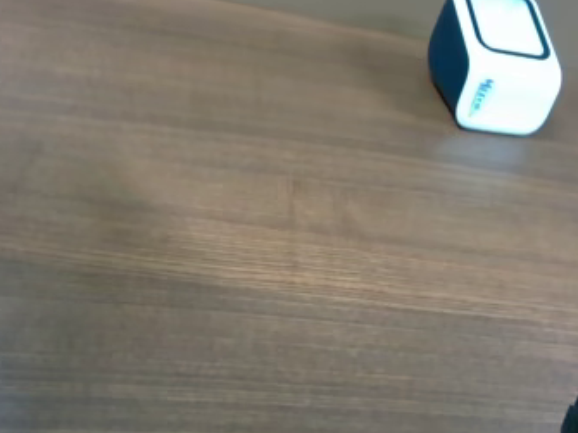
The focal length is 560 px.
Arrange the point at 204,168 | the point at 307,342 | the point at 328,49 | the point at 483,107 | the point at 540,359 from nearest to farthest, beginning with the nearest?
the point at 307,342, the point at 540,359, the point at 204,168, the point at 483,107, the point at 328,49

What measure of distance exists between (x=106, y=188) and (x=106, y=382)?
133 millimetres

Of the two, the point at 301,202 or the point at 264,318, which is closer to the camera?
the point at 264,318

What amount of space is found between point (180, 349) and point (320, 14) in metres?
0.44

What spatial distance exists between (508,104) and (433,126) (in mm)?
64

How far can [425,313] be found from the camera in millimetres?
319

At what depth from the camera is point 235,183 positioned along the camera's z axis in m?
0.37

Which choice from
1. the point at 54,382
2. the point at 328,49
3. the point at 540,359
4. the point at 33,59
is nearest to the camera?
the point at 54,382

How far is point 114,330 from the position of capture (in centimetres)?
26.7

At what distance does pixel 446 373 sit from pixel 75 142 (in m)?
0.27

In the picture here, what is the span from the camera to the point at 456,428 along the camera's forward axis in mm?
268

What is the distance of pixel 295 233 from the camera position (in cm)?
34.5

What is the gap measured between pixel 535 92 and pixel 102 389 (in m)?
0.41

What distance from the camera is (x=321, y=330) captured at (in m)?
0.29

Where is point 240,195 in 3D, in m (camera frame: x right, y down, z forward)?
(-0.031, -0.013, 0.361)

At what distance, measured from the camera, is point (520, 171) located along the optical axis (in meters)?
0.46

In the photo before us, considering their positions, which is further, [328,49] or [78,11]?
[328,49]

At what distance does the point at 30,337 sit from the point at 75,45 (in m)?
0.28

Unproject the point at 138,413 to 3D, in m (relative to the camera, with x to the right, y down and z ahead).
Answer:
(-0.065, 0.085, 0.239)

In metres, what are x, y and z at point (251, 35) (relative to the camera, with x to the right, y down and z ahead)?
(-0.036, -0.172, 0.535)

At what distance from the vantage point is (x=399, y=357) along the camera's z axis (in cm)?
29.2

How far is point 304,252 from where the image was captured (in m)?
0.34

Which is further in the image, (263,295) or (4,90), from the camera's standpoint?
(4,90)
